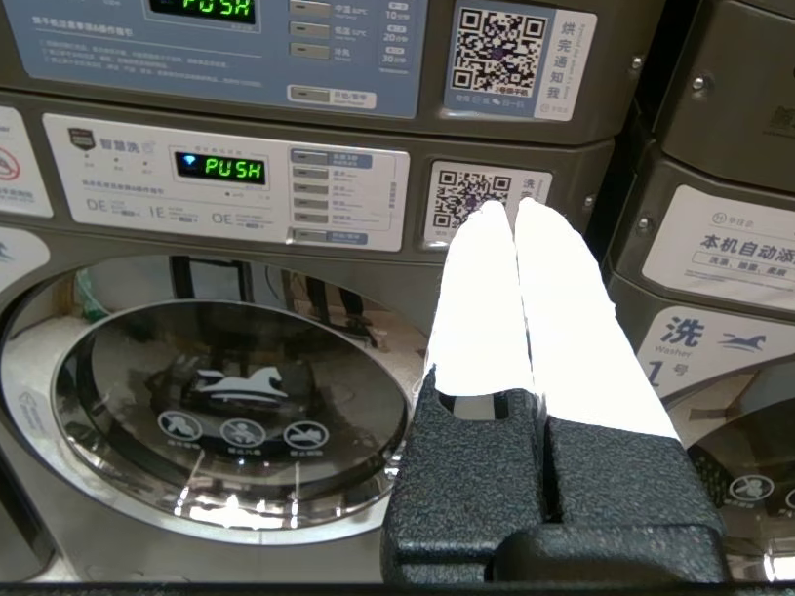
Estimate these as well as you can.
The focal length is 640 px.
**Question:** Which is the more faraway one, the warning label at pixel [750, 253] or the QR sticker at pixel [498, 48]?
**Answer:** warning label

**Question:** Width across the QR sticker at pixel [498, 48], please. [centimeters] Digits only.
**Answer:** 6.3

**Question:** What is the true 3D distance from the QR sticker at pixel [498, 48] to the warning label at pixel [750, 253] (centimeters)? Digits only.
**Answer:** 28.8

